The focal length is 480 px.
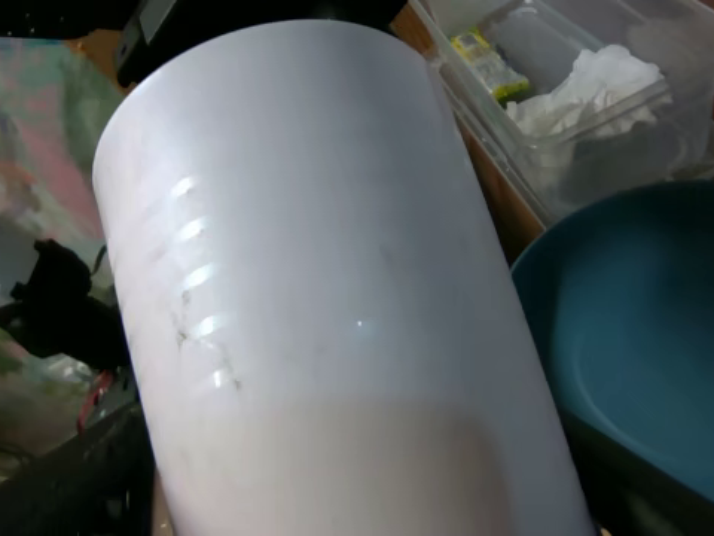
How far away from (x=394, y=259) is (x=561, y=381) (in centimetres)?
29.3

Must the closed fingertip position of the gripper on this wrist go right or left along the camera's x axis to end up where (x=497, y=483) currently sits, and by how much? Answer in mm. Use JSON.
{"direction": "right", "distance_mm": 24}

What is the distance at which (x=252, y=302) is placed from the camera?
0.06 metres

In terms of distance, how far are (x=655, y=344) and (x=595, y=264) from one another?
0.201 ft

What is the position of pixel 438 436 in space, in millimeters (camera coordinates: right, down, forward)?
(10, 21, 62)

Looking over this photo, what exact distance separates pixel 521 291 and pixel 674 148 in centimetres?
16.8

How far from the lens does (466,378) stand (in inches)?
2.62

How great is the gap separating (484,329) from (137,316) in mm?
54

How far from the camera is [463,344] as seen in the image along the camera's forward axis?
0.07m

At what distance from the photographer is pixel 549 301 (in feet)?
1.11

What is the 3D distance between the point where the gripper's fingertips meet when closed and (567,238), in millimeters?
284

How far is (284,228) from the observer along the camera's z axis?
0.218 feet

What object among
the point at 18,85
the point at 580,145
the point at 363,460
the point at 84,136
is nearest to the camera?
the point at 363,460

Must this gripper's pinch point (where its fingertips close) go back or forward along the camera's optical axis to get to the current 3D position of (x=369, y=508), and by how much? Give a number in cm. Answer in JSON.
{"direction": "back", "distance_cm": 3.6}

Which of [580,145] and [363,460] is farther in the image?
[580,145]

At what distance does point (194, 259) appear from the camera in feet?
0.23

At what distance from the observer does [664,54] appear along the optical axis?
0.39 metres

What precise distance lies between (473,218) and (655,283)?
30.0 cm

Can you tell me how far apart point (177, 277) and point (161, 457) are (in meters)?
0.03

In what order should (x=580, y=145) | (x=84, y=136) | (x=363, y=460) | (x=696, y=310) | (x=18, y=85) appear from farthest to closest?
(x=84, y=136)
(x=18, y=85)
(x=580, y=145)
(x=696, y=310)
(x=363, y=460)

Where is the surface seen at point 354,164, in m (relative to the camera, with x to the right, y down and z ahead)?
(0.000, -0.015, 0.071)

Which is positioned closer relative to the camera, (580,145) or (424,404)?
(424,404)

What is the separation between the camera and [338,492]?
0.191ft

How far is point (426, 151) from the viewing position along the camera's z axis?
7.8 centimetres

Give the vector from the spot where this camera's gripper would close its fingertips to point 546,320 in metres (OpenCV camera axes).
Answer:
(0.135, 0.002, 0.244)

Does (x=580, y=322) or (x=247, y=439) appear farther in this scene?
(x=580, y=322)

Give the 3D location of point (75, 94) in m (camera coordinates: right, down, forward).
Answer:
(-0.528, -0.325, 0.866)
